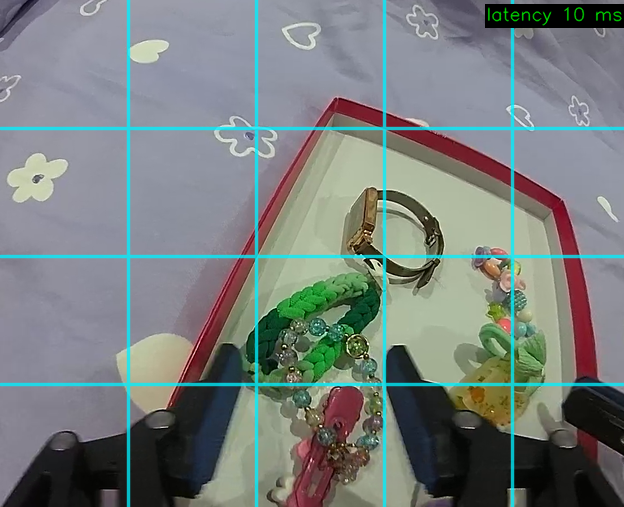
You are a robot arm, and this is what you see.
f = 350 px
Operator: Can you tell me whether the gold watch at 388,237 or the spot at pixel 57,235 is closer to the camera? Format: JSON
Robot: {"result": "spot at pixel 57,235"}
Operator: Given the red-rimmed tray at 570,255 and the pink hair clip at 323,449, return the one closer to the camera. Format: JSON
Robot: {"result": "pink hair clip"}
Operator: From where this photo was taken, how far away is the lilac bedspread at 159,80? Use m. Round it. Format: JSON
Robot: {"result_m": 0.23}
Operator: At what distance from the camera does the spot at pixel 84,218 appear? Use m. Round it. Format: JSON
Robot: {"result_m": 0.16}
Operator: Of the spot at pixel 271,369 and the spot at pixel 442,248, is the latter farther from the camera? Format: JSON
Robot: {"result": true}
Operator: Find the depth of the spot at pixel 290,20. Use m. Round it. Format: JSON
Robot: {"result_m": 0.29}
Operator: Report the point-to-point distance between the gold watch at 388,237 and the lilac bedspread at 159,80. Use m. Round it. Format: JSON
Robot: {"result_m": 0.21}
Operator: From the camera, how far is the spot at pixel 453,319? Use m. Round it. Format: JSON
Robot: {"result_m": 0.19}
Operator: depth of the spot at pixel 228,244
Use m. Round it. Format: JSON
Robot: {"result_m": 0.18}
